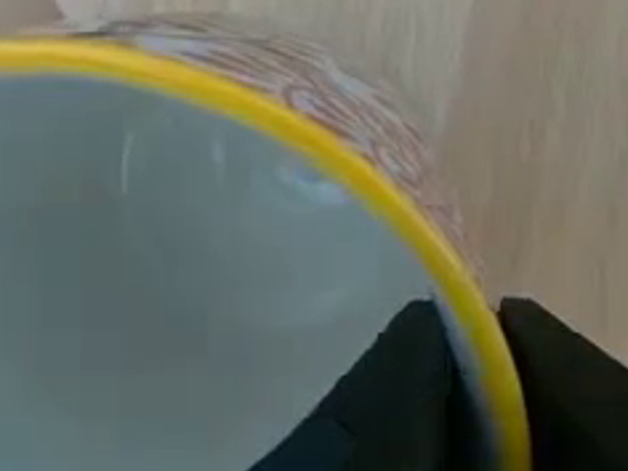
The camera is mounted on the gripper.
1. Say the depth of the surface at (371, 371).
about 8.3 centimeters
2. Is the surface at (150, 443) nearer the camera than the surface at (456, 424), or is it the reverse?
the surface at (456, 424)
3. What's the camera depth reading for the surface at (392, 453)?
about 6.7 centimeters
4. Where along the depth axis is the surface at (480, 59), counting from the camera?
about 18.8 centimeters
